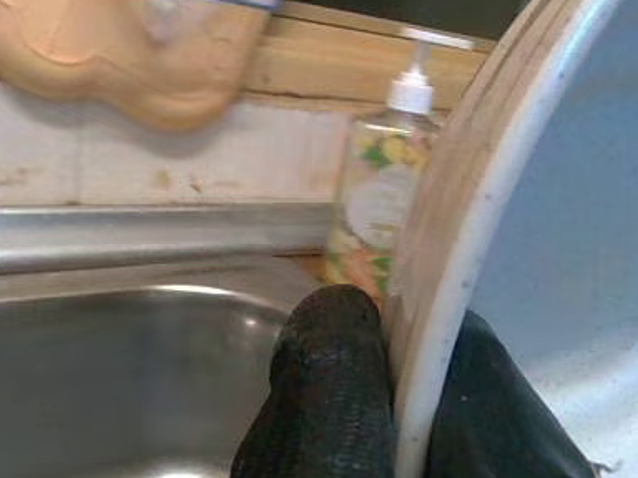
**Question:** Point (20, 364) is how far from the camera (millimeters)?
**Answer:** Close to 377mm.

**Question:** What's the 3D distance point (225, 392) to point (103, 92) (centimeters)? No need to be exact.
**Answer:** About 21cm, straight-line.

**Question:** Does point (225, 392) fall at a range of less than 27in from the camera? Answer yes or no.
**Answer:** yes

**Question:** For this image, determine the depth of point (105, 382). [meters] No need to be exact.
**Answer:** Depth: 0.41m.

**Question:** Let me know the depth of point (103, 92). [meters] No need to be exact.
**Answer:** About 0.43m.

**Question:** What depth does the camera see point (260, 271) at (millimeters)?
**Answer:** Approximately 465mm.

